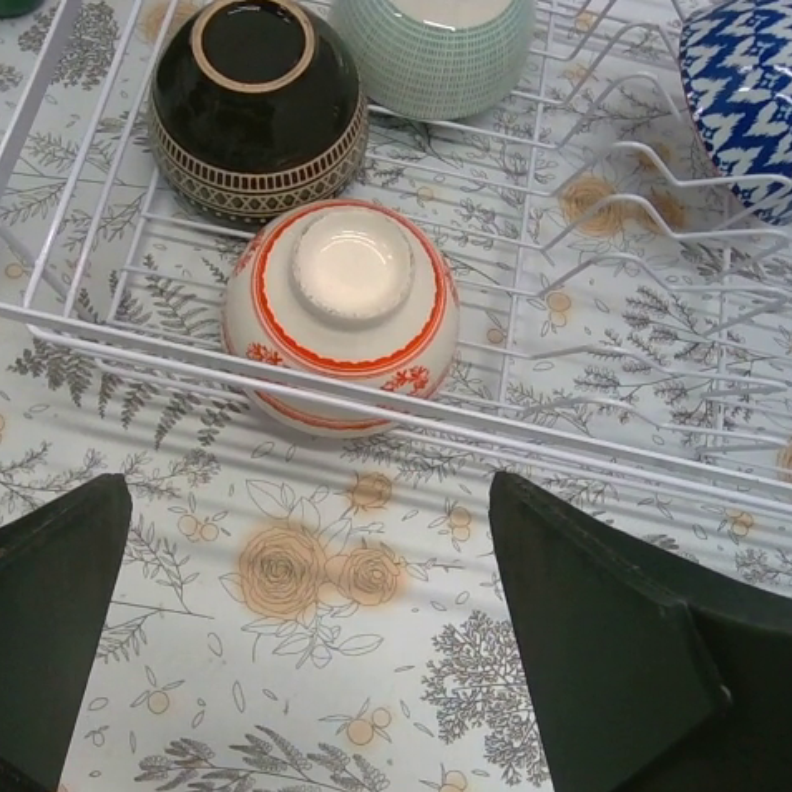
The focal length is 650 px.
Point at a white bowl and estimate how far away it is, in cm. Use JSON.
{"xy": [341, 291], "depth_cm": 25.1}
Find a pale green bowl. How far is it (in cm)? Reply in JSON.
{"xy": [437, 58], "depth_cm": 31.4}
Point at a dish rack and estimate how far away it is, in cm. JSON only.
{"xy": [633, 306], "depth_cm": 35.2}
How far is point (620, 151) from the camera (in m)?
0.379
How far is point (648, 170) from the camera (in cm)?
37.7
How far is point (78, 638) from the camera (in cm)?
11.9
